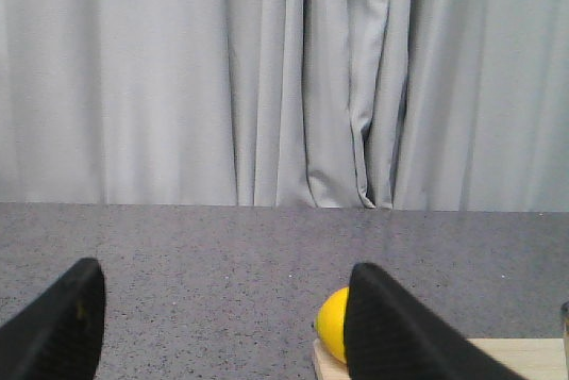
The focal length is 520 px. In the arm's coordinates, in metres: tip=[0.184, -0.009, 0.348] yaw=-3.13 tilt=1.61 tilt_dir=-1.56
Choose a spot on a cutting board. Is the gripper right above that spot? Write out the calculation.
Cutting board: pixel (537, 360)
Spot straight below the gripper: below the image
Error right in the image ≈ 0.273 m
Error up in the image ≈ 0.264 m
Image right, in the arm's axes = (cos(yaw), sin(yaw)) = (cos(-3.13), sin(-3.13)) = (-1.000, -0.012)
Image up, in the arm's axes = (-sin(yaw), cos(yaw)) = (0.012, -1.000)
Move = error right × image right + error up × image up = 0.273 × (-1.000, -0.012) + 0.264 × (0.012, -1.000) = (-0.270, -0.267) m
New position = tip + move = (0.184, -0.009) + (-0.270, -0.267) = (-0.086, -0.276) m
Length of the move = √((-0.270)² + (-0.267)²) = 0.380 m
Lined up (within 0.02 m)? 0.380 ≥ 0.02, so no
